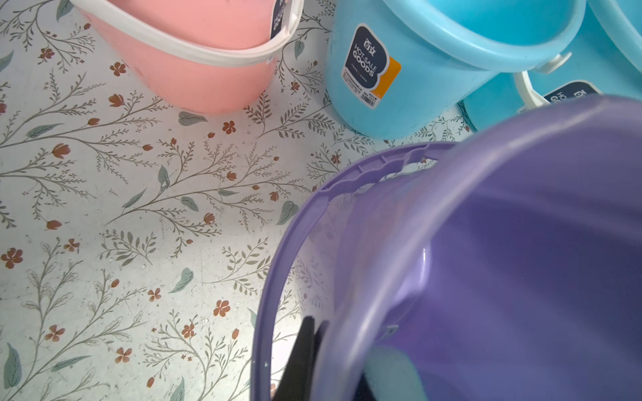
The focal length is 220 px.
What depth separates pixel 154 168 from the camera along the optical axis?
257 millimetres

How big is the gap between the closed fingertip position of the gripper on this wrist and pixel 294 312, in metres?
0.178

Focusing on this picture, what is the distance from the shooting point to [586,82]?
23.5cm

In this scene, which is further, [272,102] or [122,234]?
[272,102]

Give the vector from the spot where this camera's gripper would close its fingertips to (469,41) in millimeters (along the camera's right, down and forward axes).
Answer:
(98, -149, 53)

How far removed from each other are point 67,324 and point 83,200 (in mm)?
113

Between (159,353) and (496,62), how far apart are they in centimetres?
37.0

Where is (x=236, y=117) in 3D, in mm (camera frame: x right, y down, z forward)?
(-109, -99, 289)

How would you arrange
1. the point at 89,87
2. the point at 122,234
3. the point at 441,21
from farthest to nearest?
the point at 89,87
the point at 122,234
the point at 441,21

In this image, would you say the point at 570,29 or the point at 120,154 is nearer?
the point at 570,29

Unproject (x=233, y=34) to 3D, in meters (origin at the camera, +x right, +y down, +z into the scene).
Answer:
(-0.065, -0.116, 0.167)

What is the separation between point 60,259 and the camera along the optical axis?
22.2 centimetres

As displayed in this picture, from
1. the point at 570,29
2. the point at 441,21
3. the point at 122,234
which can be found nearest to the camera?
the point at 441,21

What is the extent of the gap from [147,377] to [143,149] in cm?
22.3

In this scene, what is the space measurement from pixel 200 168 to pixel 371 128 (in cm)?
21.4

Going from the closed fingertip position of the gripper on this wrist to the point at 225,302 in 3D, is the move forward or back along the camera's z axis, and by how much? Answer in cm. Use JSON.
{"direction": "forward", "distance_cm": 14.9}

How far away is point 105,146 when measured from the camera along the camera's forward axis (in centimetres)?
25.0

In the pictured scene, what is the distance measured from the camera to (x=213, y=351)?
23.3 cm

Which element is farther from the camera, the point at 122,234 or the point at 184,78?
the point at 122,234

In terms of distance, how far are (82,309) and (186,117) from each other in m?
0.213

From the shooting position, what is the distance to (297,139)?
0.301m

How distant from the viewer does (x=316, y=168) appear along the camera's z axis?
0.299m

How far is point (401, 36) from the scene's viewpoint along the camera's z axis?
0.552ft

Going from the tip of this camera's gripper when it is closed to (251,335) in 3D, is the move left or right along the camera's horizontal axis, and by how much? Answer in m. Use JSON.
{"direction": "left", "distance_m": 0.075}

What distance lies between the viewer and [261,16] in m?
0.168

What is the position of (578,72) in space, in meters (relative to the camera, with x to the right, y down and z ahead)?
(0.267, -0.124, 0.232)
